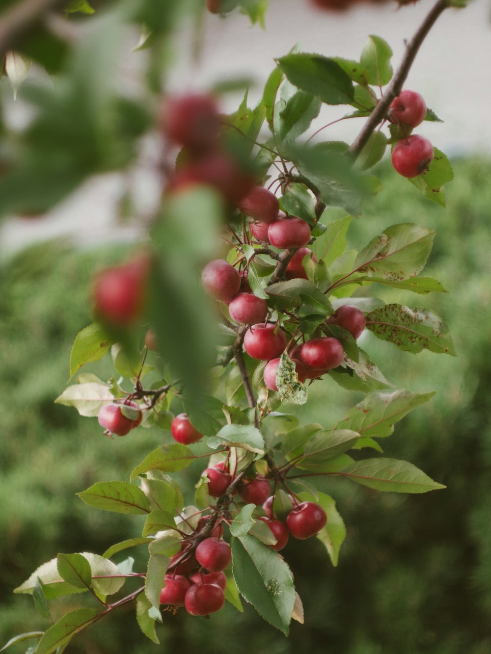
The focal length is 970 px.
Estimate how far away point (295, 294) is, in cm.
48.2
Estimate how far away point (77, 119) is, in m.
0.284
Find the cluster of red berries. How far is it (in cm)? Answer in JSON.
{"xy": [412, 143], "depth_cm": 47.9}
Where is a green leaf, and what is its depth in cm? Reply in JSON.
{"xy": [390, 475], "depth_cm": 56.0}
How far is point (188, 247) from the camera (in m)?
0.280
